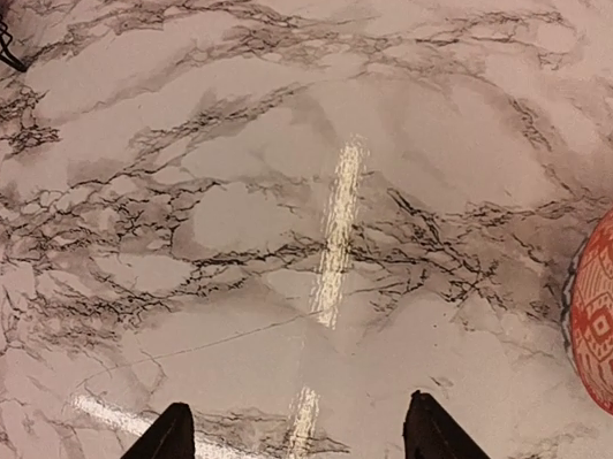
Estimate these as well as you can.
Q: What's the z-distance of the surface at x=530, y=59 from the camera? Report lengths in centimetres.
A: 22.7 centimetres.
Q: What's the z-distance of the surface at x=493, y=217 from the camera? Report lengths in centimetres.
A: 21.7 centimetres.
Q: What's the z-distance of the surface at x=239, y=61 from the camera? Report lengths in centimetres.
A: 25.5 centimetres.
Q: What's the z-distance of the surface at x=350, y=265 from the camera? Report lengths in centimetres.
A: 22.5 centimetres.
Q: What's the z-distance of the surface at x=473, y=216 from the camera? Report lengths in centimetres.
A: 21.9 centimetres.
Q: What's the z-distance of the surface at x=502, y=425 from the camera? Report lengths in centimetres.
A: 19.8 centimetres.
